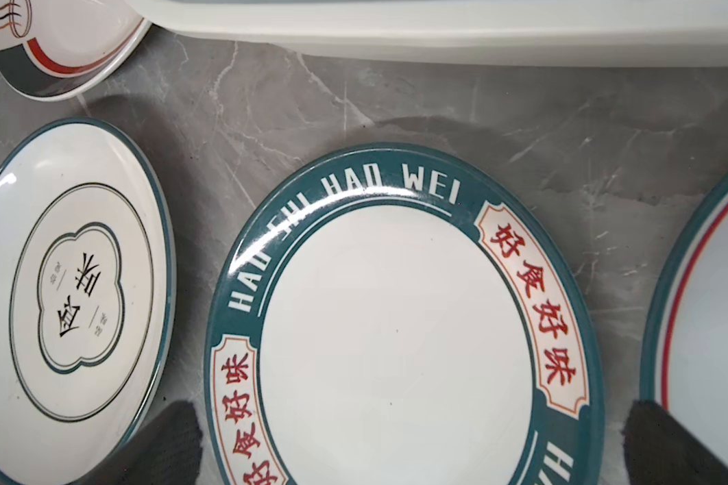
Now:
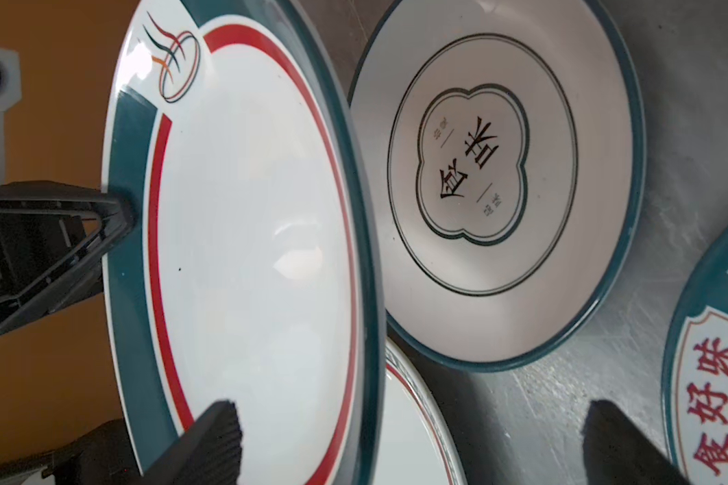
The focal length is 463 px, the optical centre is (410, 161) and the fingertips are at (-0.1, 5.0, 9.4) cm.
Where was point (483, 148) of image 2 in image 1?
[89, 278]
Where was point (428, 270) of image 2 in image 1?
[50, 412]
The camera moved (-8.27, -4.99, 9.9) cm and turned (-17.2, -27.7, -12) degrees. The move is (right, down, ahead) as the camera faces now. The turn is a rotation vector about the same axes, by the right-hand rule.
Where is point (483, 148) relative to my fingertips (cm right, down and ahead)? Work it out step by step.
Match in image 1: (89, 278)
Lens distortion: small
Corrected for the turn = (89, 278) rotated by (17.2, 27.7, 12) degrees = (354, 92)
Shift in x = 354 - 483 = -129 px
Pixels from centre = 354 - 410 = -56 px
Depth = (focal length * move right - pixels from centre * move ahead) / shift = (463 * (-8.27) - (-56) * 9.9) / (-129) = (-3829.01 - (-554.4)) / (-129) = -3274.61 / (-129) = 25.4 cm
Right of the camera = (x - centre x) * depth / focal length = (483 - 410) * 25.4 / 463 = 4.0 cm
Down from the camera = (y - centre y) * depth / focal length = (148 - 161) * 25.4 / 463 = -0.7 cm
Offset = (right, down, depth) - fingertips = (4.0, -0.7, 25.4) - (-0.1, 5.0, 9.4) = (4.1, -5.7, 16.0) cm
Would closing now pinch that exact spot? no
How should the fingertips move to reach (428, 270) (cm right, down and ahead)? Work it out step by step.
Match in image 1: (50, 412)
Lens distortion: small
Corrected for the turn = (50, 412) rotated by (17.2, 27.7, 12) degrees = (322, 184)
Shift in x = 322 - 428 = -106 px
Pixels from centre = 322 - 410 = -88 px
Depth = (focal length * move right - pixels from centre * move ahead) / shift = (463 * (-8.27) - (-88) * 9.9) / (-106) = (-3829.01 - (-871.2)) / (-106) = -2957.81 / (-106) = 27.9 cm
Right of the camera: about 1.1 cm
Down from the camera: about 6.2 cm
Offset = (right, down, depth) - fingertips = (1.1, 6.2, 27.9) - (-0.1, 5.0, 9.4) = (1.2, 1.2, 18.5) cm
Would closing now pinch that exact spot? no
